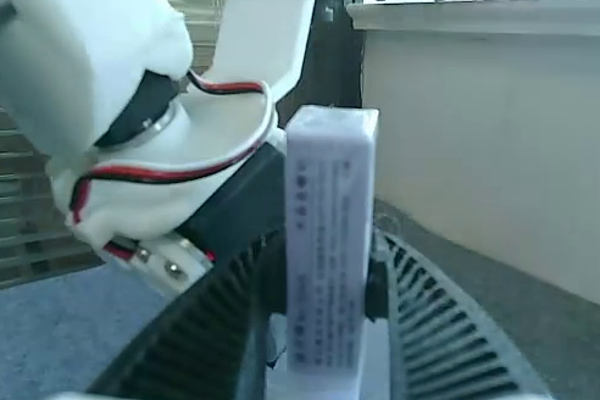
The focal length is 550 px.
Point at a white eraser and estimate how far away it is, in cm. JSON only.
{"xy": [329, 159], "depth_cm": 10.2}
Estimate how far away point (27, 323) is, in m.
0.454
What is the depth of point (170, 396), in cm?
7.8
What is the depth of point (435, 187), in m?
0.650
